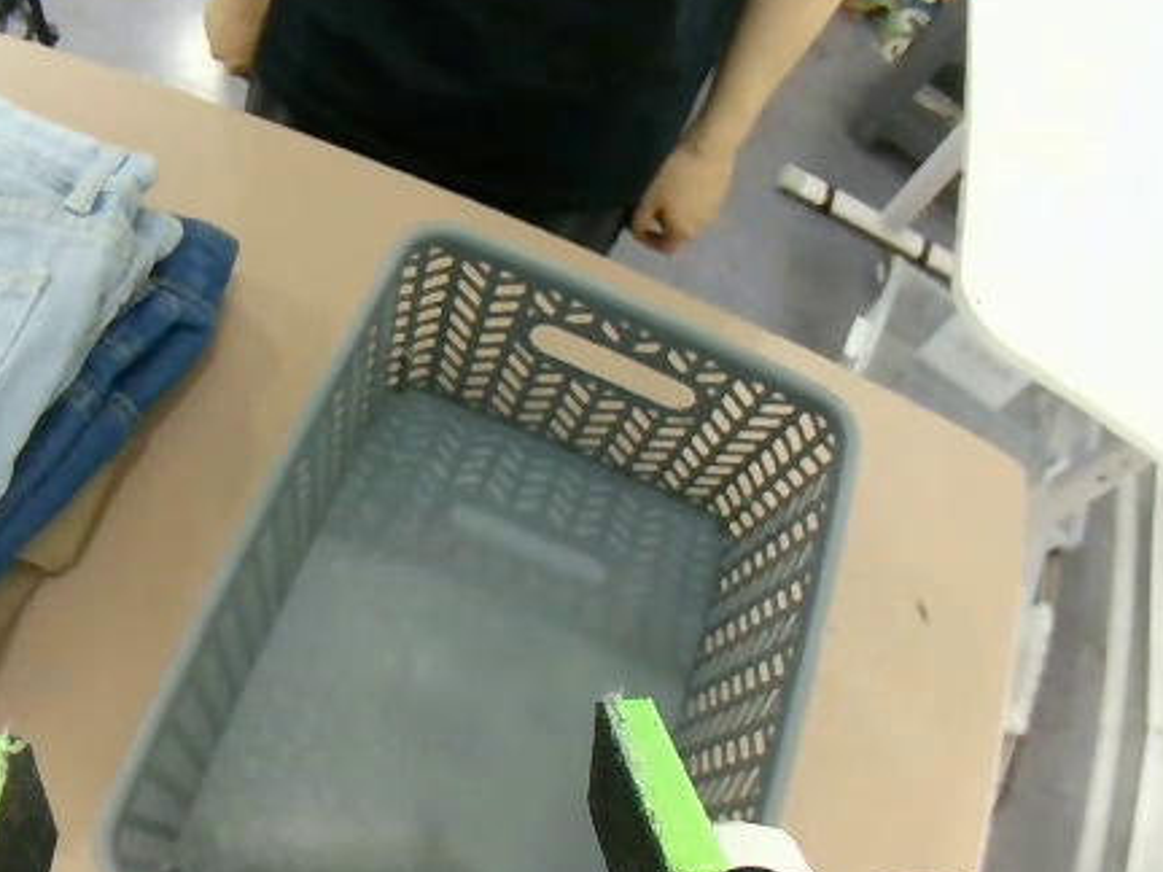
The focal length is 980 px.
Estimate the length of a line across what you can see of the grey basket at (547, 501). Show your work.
Actual span ≈ 21.9 cm
Edges: (241, 543), (785, 783)
Apparent span = √((785 - 241)² + (783 - 543)²) = 595 px
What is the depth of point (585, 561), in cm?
49.6
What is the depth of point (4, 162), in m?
0.397
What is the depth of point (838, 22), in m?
2.268
